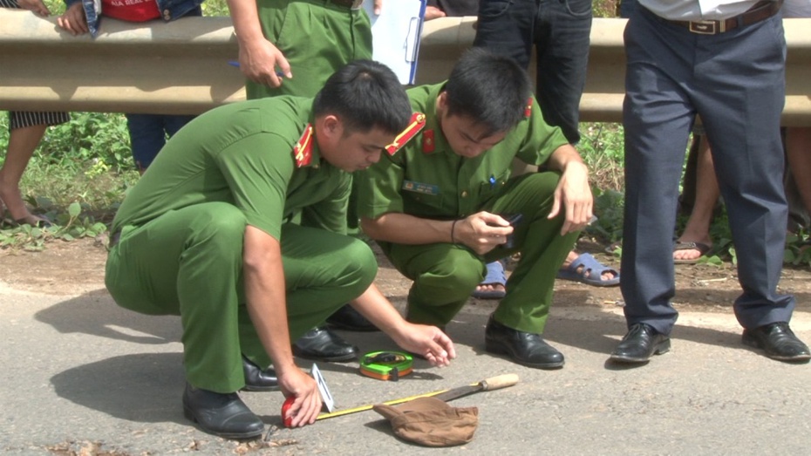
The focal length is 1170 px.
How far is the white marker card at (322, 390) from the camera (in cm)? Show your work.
Endpoints: (314, 363), (331, 412)
Actual size ≈ 15.4 cm
Apparent size = √((331 - 314)² + (412 - 363)²) = 52 px
Distance = focal length × actual size / apparent size = 1170 × 15.4 / 52 = 346.5 cm
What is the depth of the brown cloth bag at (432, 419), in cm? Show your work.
Endpoints: (373, 410), (478, 410)
Actual size ≈ 29.3 cm
Apparent size = 478 - 373 = 105 px
Distance = focal length × actual size / apparent size = 1170 × 29.3 / 105 = 326.5 cm
